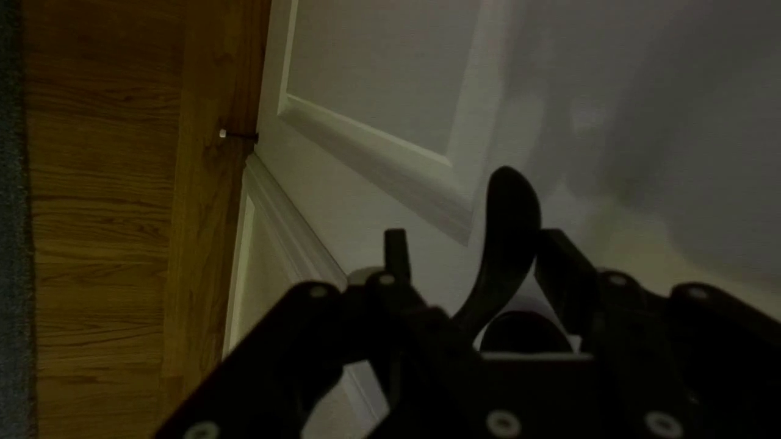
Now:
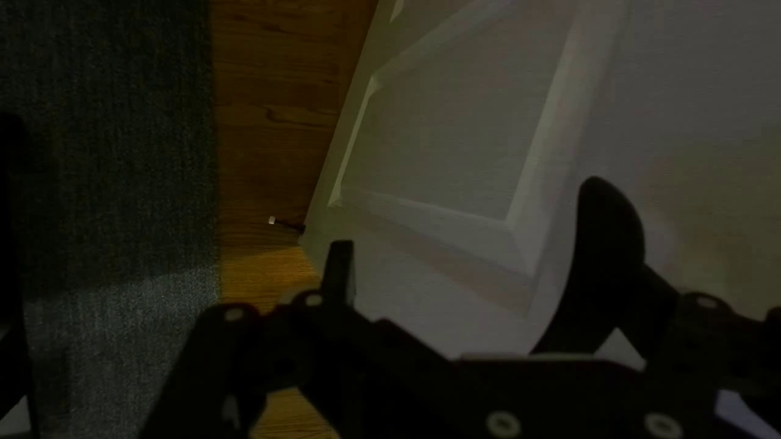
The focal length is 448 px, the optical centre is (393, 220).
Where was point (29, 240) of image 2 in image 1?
out of view
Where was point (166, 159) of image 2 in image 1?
out of view
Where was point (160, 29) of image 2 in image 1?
out of view
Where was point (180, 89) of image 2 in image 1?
out of view
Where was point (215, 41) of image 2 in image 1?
out of view
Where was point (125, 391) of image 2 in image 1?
out of view
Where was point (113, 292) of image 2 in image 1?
out of view
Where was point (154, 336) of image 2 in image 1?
out of view
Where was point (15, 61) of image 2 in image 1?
out of view
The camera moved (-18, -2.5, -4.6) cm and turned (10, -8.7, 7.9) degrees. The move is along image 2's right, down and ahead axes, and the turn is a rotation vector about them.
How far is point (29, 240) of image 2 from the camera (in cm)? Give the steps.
In image 1: out of view, so can't triangulate
Depth ≈ 87.9 cm
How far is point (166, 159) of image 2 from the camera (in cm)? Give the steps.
In image 1: out of view, so can't triangulate
Depth ≈ 94.7 cm
